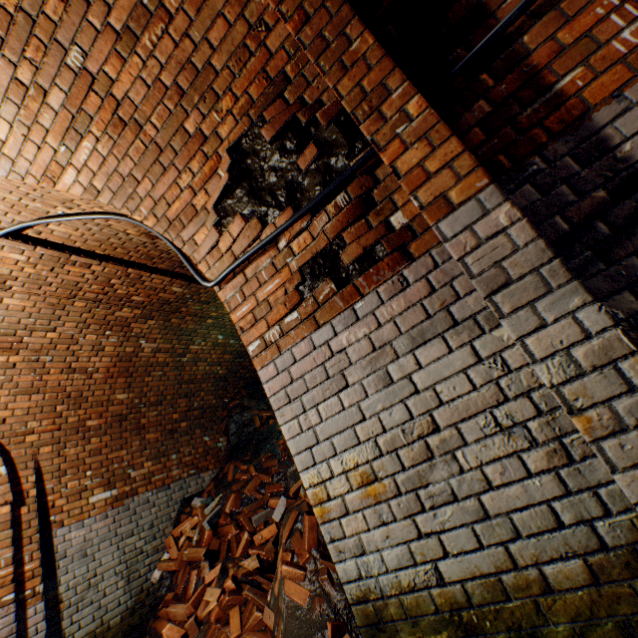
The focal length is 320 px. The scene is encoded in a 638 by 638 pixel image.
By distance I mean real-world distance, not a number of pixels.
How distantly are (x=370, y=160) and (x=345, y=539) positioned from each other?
1.95m

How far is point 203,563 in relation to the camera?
4062mm

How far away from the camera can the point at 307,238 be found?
1.90 meters

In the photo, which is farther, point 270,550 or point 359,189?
point 270,550

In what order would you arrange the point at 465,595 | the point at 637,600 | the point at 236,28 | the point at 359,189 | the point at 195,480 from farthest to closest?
the point at 195,480 → the point at 236,28 → the point at 359,189 → the point at 465,595 → the point at 637,600

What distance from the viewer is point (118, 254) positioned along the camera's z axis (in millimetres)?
4020

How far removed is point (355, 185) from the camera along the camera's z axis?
5.61 feet

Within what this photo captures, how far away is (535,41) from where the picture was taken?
1.36m

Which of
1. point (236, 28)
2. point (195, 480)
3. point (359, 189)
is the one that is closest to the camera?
point (359, 189)

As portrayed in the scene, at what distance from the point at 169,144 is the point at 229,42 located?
2.38ft

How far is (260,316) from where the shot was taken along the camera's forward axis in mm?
2059

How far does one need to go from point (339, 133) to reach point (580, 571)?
2208mm

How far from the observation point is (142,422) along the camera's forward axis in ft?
18.7

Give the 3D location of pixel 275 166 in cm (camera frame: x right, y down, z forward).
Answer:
(-27, -94, 197)

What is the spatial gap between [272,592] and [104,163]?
4.00 meters

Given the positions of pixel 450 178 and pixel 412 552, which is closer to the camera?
pixel 450 178

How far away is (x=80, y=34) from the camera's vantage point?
195 centimetres

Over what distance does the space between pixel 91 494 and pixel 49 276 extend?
3265 millimetres

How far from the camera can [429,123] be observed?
136 cm

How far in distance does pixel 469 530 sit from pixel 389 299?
106cm

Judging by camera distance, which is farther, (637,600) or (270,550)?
(270,550)

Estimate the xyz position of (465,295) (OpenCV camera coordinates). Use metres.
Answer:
(0.66, -0.11, 1.44)

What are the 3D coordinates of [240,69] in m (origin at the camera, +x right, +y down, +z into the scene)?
(-0.47, -1.50, 1.92)
